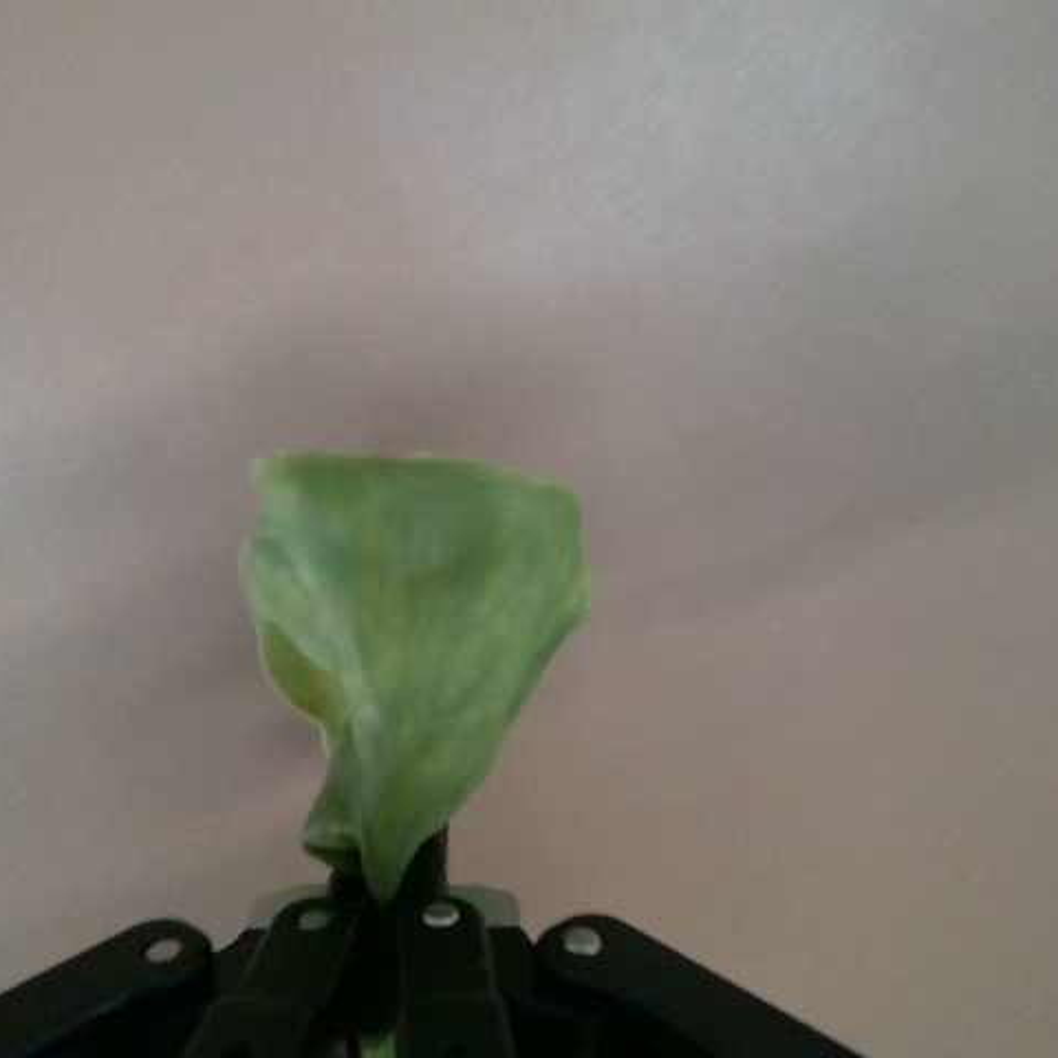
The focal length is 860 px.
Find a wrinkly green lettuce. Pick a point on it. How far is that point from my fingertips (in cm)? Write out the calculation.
Where the fingertips would meet: pixel (398, 843), depth ≈ 16.4 cm
Wrinkly green lettuce: pixel (417, 585), depth ≈ 15.0 cm
Ahead = object depth - fingertip depth = 15.0 - 16.4 = -1.4 cm
Right of the fingertips ≈ 0.4 cm
Down from the fingertips ≈ -5.1 cm
Straight-line distance = √(ahead² + right² + down²) = √((-1.4)² + 0.4² + (-5.1)²) = 5.3 cm
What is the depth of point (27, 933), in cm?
35.2
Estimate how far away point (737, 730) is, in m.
0.301
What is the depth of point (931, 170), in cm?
24.3
